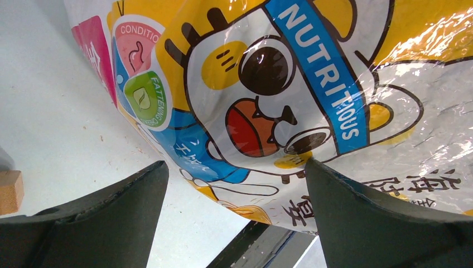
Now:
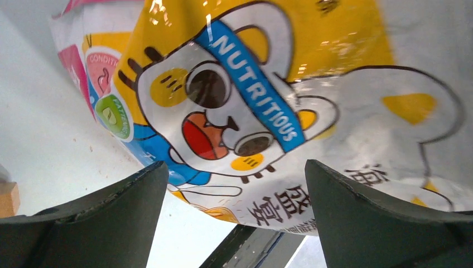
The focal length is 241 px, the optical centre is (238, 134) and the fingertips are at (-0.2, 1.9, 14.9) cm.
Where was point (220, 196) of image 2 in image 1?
[253, 195]
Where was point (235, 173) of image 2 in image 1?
[276, 171]
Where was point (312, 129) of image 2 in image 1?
[381, 130]
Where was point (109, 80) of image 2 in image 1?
[146, 55]
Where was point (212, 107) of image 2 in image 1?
[266, 94]
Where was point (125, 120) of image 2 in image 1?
[162, 104]
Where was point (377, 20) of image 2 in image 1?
out of view
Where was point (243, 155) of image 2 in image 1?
[292, 153]
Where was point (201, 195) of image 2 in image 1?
[233, 192]
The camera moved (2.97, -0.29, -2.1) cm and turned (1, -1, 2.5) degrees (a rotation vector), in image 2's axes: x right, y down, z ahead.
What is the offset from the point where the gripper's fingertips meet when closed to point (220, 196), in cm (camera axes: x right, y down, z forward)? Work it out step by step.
In image 1: (253, 195)
Lens distortion: small
With the camera's turn undone = (253, 195) rotated by (-1, 1, -2.5) degrees = (260, 199)
Shift in x = 260 - 220 = 40 px
Pixels from centre = 260 - 238 = 22 px
Depth = (focal length · move right - pixels from centre · move ahead) / shift = (241 · 2.97 - 22 · (-2.1)) / 40 = (715.77 - (-46.2)) / 40 = 761.97 / 40 = 19.0 cm
Right of the camera = (x - centre x) · depth / focal length = (220 - 238) · 19.0 / 241 = -1.4 cm
Down from the camera = (y - centre y) · depth / focal length = (196 - 134) · 19.0 / 241 = 4.9 cm
Offset = (right, down, depth) - fingertips = (-1.4, 4.9, 19.0) - (-0.2, 1.9, 14.9) = (-1.2, 3.0, 4.1) cm
Between the fingers? no
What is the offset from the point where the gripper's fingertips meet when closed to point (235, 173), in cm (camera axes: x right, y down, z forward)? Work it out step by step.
In image 1: (276, 171)
Lens distortion: small
With the camera's turn undone = (276, 171) rotated by (-1, 1, -2.5) degrees = (282, 174)
Shift in x = 282 - 235 = 47 px
Pixels from centre = 282 - 238 = 44 px
Depth = (focal length · move right - pixels from centre · move ahead) / shift = (241 · 2.97 - 44 · (-2.1)) / 47 = (715.77 - (-92.4)) / 47 = 808.17 / 47 = 17.2 cm
Right of the camera = (x - centre x) · depth / focal length = (235 - 238) · 17.2 / 241 = -0.2 cm
Down from the camera = (y - centre y) · depth / focal length = (173 - 134) · 17.2 / 241 = 2.8 cm
Offset = (right, down, depth) - fingertips = (-0.2, 2.8, 17.2) - (-0.2, 1.9, 14.9) = (0.0, 0.9, 2.3) cm
Between the fingers? no
